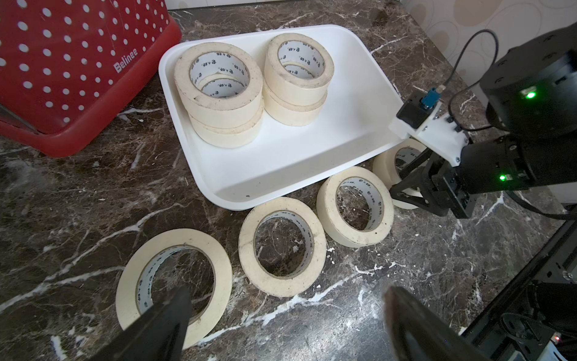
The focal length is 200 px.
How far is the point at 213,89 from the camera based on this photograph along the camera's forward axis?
33.6cm

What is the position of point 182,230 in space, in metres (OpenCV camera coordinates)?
(-0.126, 0.055, 0.243)

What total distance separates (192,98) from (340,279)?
12.16 inches

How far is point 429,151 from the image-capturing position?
0.307 m

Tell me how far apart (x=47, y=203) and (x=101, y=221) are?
0.067 m

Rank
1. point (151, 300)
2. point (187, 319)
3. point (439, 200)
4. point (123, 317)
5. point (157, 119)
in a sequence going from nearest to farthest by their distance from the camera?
point (187, 319) < point (123, 317) < point (151, 300) < point (439, 200) < point (157, 119)

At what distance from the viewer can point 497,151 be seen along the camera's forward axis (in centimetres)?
22.2

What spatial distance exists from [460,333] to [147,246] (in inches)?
17.95

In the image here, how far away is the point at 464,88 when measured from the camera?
0.537 m

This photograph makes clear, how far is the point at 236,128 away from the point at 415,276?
35.3cm

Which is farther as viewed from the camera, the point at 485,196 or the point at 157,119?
the point at 485,196

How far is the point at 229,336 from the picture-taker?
0.248 m

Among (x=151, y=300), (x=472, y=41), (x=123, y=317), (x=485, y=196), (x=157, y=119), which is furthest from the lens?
(x=472, y=41)

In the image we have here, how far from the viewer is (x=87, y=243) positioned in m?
0.248

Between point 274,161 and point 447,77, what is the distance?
52.9 centimetres

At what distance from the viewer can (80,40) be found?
22.1 cm

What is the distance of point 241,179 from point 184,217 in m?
0.092

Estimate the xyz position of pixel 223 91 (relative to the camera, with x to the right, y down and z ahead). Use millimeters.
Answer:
(-111, -142, 348)

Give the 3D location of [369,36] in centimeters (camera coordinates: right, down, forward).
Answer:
(20.7, -34.5, 52.4)

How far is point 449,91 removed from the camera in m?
0.517

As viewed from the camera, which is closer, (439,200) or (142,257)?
(142,257)

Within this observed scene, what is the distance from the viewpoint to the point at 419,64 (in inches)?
20.79

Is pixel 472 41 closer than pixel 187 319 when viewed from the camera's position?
No
